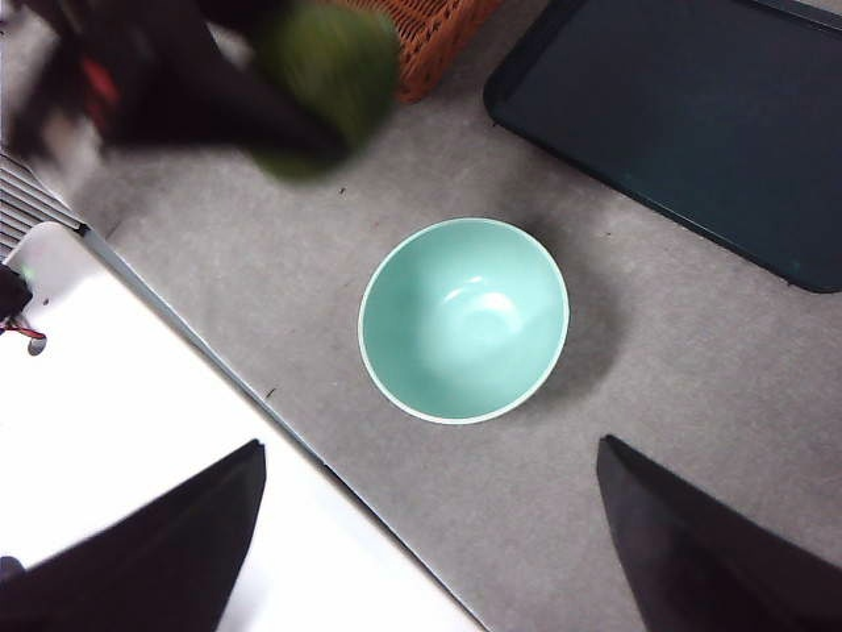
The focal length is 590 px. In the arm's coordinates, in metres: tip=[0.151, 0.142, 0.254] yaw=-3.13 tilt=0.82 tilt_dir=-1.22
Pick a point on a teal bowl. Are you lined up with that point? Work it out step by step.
Teal bowl: at (466, 310)
Spot straight below the gripper: (571, 523)
Gap right in the picture: about -0.054 m
Gap up in the picture: about 0.129 m
Picture right, in the arm's axes = (cos(yaw), sin(yaw)) = (cos(-3.13), sin(-3.13)) = (-1.000, -0.012)
Picture up, in the arm's axes = (-sin(yaw), cos(yaw)) = (0.012, -1.000)
Move = gap right * picture right + gap up * picture up = -0.054 * (-1.000, -0.012) + 0.129 * (0.012, -1.000) = (0.056, -0.128) m
Goal = tip + move = (0.151, 0.142) + (0.056, -0.128) = (0.207, 0.014) m
Length of the move = sqrt(0.056^2 + (-0.128)^2) = 0.140 m
Lined up (within 0.02 m)? 0.140 >= 0.02, so no
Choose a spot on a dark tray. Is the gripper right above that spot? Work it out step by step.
Dark tray: at (700, 105)
Spot straight below the gripper: (571, 523)
Gap right in the picture: about 0.103 m
Gap up in the picture: about 0.250 m
Picture right, in the arm's axes = (cos(yaw), sin(yaw)) = (cos(-3.13), sin(-3.13)) = (-1.000, -0.012)
Picture up, in the arm's axes = (-sin(yaw), cos(yaw)) = (0.012, -1.000)
Move = gap right * picture right + gap up * picture up = 0.103 * (-1.000, -0.012) + 0.250 * (0.012, -1.000) = (-0.100, -0.251) m
Goal = tip + move = (0.151, 0.142) + (-0.100, -0.251) = (0.051, -0.109) m
Length of the move = sqrt((-0.100)^2 + (-0.251)^2) = 0.270 m
Lined up (within 0.02 m)? 0.270 >= 0.02, so no
